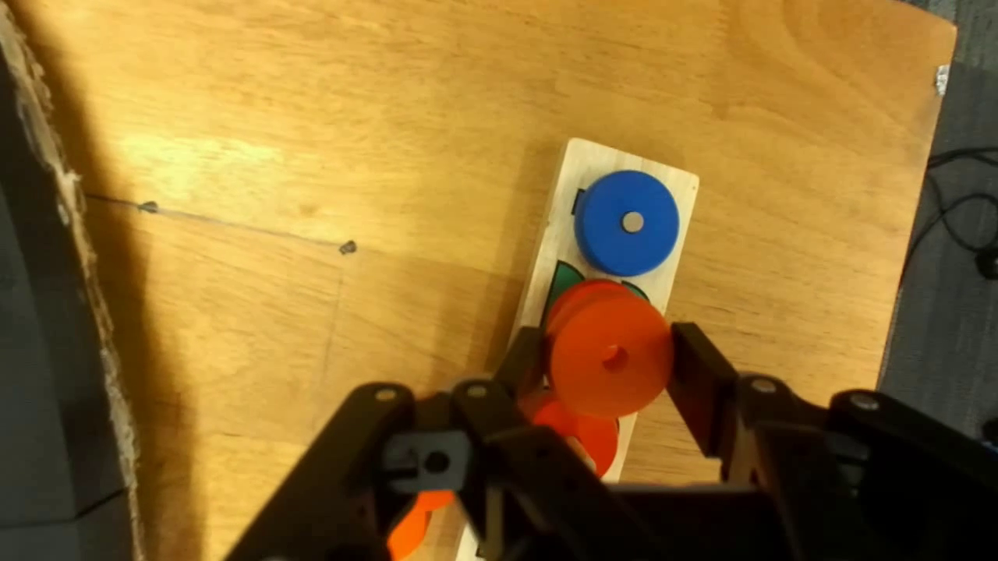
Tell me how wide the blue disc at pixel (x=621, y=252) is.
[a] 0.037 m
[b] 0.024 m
a
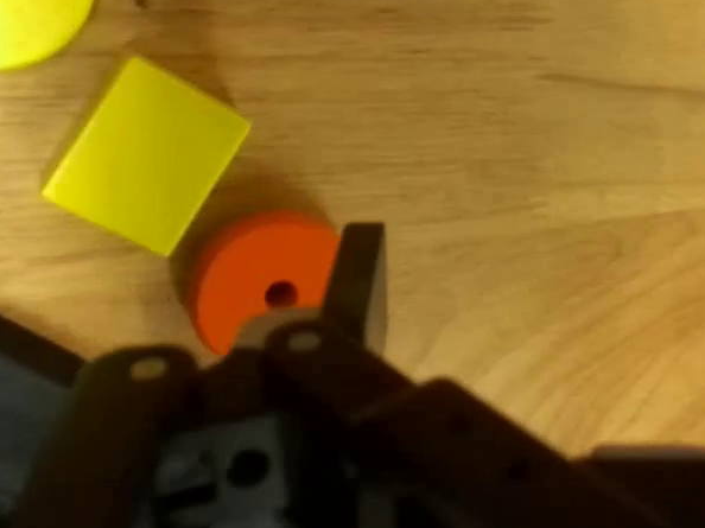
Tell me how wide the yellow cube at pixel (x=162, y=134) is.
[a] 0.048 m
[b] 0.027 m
b
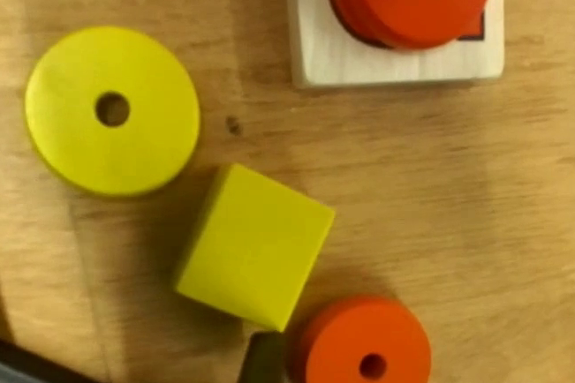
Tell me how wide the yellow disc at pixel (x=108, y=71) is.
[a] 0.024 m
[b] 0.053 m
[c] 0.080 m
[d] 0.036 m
d
